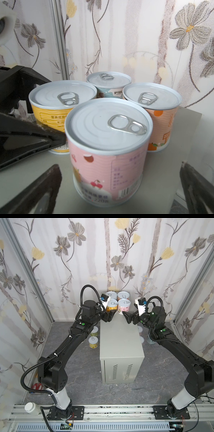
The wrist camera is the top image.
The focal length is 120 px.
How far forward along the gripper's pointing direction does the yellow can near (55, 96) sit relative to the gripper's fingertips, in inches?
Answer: 2.7 inches
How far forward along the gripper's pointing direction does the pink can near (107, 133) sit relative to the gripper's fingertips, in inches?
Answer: 0.5 inches
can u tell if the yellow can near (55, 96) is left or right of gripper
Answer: left
